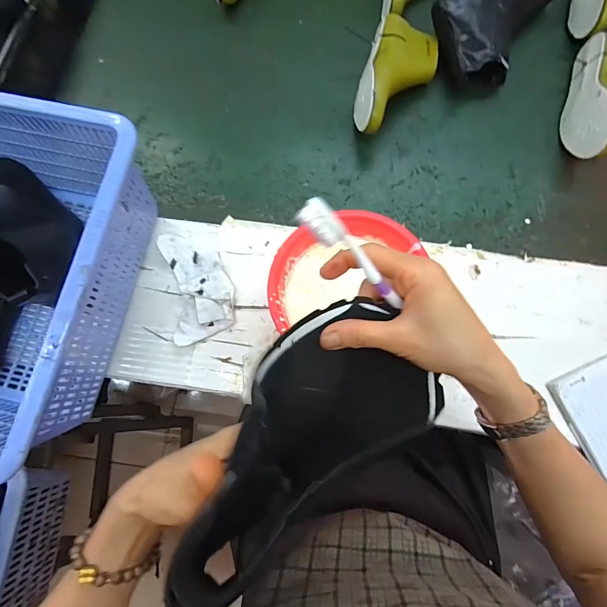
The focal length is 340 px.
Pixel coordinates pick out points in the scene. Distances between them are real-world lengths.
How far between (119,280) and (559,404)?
56.9cm

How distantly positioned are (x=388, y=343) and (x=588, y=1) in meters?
0.742

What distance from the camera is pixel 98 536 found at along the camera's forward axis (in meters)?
0.256

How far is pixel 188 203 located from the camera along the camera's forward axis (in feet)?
1.834

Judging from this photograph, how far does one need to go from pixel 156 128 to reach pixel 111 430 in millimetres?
997

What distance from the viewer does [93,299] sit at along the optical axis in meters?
0.383

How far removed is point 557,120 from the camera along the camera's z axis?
1.862 ft

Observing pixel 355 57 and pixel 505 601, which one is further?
pixel 355 57

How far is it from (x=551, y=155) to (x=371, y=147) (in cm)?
28.5

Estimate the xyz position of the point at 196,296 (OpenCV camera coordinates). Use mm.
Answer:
(-143, -10, 464)

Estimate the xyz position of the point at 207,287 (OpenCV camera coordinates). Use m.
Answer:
(-0.127, -0.021, 0.461)

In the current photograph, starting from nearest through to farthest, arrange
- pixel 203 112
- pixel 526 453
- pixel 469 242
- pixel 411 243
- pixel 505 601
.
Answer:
pixel 505 601, pixel 526 453, pixel 411 243, pixel 469 242, pixel 203 112

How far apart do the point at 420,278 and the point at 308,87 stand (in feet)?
1.721

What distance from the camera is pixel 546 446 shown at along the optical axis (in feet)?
0.836

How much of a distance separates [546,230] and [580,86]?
0.246 metres

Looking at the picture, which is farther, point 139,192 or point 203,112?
point 203,112

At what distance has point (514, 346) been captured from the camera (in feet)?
1.476

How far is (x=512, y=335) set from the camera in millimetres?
453

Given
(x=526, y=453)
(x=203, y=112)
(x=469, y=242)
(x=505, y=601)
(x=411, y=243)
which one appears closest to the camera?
(x=505, y=601)

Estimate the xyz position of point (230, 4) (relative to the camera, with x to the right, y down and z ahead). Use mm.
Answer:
(-136, -555, 651)

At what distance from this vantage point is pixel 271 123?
59.6 cm

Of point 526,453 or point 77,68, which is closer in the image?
point 526,453

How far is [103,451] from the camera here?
1.139 m
